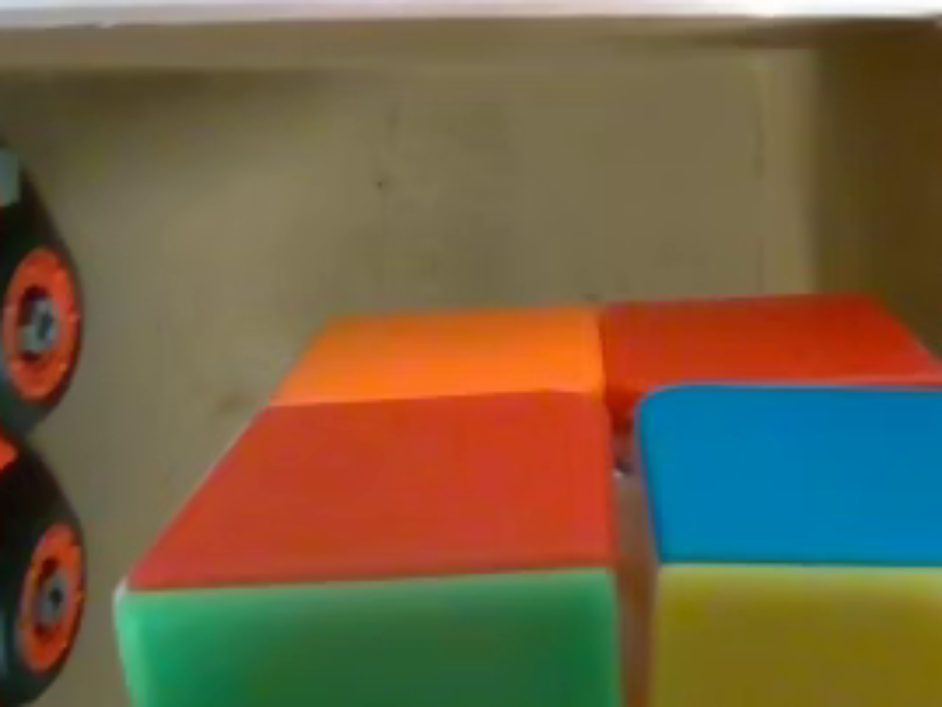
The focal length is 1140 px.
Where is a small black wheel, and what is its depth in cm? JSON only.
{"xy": [26, 320], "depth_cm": 16.8}
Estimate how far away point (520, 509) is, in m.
0.068
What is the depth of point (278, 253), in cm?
18.7
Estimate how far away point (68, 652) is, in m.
0.187
